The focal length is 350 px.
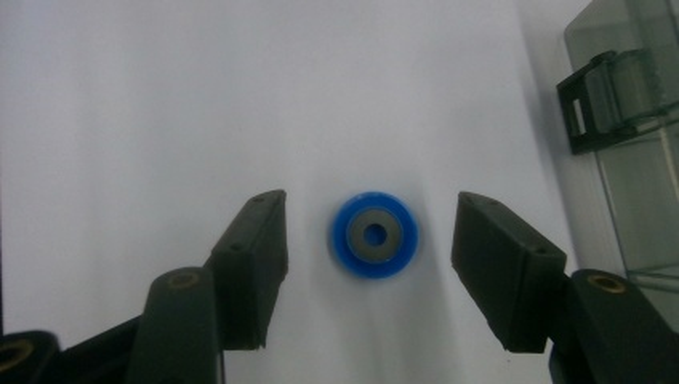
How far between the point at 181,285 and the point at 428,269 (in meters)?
0.09

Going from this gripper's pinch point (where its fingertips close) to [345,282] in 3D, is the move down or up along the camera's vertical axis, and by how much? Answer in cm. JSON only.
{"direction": "down", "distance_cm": 2.3}

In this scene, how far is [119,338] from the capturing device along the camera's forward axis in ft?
0.20

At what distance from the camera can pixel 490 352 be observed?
118 mm

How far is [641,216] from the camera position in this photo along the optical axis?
0.364 ft

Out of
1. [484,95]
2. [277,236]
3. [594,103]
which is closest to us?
[277,236]

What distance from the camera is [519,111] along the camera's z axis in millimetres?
130

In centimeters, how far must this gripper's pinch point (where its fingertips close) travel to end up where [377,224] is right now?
0.7

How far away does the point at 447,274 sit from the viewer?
0.399ft

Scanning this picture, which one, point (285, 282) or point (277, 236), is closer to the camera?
point (277, 236)

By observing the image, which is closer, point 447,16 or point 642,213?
point 642,213

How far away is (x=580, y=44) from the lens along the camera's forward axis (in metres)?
0.12

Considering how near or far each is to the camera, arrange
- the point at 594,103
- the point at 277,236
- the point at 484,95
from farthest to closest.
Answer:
the point at 484,95
the point at 594,103
the point at 277,236

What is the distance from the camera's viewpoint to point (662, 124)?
96 millimetres

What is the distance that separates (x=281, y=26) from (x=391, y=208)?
0.270 feet

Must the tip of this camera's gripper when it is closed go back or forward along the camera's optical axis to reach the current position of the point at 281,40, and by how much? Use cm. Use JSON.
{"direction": "forward", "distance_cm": 2.1}

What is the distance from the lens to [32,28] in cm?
13.3

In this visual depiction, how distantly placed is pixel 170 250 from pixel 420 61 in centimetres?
11.5

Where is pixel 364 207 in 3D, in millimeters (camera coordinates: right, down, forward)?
(9, 5, 118)

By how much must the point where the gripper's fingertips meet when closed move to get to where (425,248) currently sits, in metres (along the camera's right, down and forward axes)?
(0.022, 0.011, 0.010)

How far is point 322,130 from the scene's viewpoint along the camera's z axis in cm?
12.9

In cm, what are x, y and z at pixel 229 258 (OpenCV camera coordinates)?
(-2.1, 1.2, 6.6)

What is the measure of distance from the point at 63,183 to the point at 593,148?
186 millimetres

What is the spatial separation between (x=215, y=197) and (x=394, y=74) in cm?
8.1

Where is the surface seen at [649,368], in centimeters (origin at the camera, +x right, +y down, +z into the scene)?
(4.1, 2.3, 4.5)

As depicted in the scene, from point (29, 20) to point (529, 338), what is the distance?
19.5 centimetres
